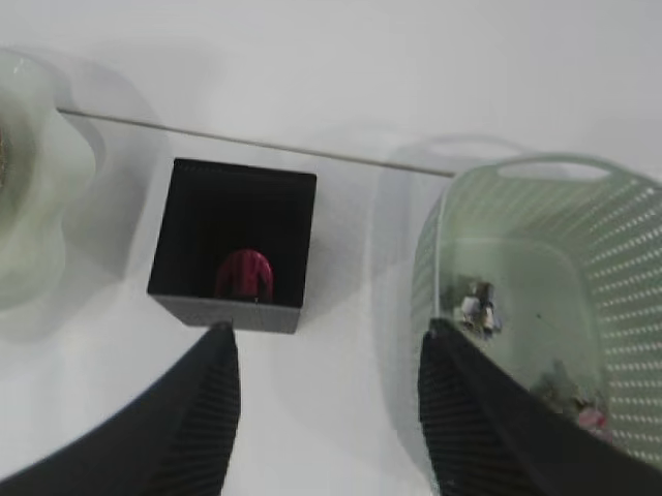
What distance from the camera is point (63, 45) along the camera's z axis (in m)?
0.390

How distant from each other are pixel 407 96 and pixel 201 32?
17.1 cm

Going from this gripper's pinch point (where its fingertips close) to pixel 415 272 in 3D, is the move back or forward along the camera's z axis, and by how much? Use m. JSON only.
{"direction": "forward", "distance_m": 0.197}

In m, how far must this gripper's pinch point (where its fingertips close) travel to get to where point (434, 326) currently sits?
0.026

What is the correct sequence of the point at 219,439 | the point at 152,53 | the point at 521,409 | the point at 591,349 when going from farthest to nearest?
the point at 152,53
the point at 591,349
the point at 219,439
the point at 521,409

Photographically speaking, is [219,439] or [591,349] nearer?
[219,439]

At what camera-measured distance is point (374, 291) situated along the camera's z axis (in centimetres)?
35.3

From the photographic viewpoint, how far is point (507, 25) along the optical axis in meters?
0.438

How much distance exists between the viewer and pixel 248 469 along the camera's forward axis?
0.310 metres

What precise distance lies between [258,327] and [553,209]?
209 millimetres

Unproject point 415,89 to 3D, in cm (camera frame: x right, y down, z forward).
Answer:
(6.6, -11.2, 41.0)

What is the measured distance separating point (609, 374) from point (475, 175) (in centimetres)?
17.0

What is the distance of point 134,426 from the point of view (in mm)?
76

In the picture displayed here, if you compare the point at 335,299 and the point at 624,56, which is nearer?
the point at 335,299

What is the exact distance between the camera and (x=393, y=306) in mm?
352

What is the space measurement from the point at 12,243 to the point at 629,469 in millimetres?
366

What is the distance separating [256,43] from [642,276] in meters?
0.324

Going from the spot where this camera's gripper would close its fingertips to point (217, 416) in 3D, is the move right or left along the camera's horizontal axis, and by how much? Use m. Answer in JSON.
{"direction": "left", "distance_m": 0.021}

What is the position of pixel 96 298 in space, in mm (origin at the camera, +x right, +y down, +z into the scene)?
(-154, 46, 332)

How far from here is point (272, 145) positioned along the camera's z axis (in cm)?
38.2

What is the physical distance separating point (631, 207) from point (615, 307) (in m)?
0.069

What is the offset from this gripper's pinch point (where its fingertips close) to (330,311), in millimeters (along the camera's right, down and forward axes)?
(0, 32, 224)

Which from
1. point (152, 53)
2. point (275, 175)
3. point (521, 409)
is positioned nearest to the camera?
point (521, 409)

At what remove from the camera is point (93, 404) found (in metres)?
0.312

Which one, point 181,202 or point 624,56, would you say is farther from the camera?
point 624,56

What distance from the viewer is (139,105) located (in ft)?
1.248

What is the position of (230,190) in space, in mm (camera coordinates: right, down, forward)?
(-56, -20, 277)
